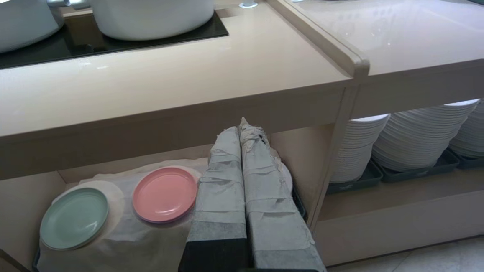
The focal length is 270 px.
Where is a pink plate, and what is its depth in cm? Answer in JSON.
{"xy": [165, 192], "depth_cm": 81.1}
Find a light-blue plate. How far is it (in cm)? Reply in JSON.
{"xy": [74, 219], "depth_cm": 76.7}
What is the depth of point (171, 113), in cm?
43.5
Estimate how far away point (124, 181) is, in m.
0.880
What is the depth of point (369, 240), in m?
0.957
